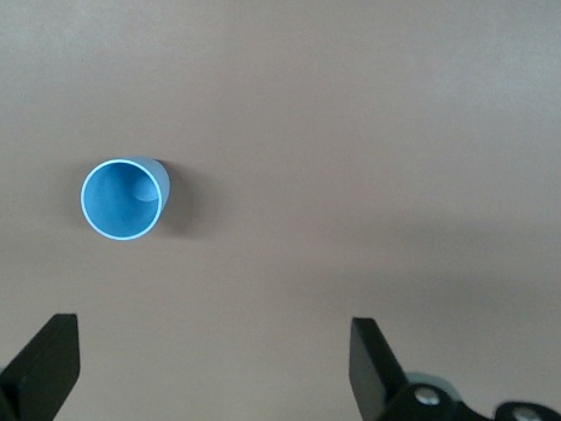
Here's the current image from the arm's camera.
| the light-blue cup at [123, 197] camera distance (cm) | 52.8 |
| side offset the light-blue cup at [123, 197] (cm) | 12.8 to the left |
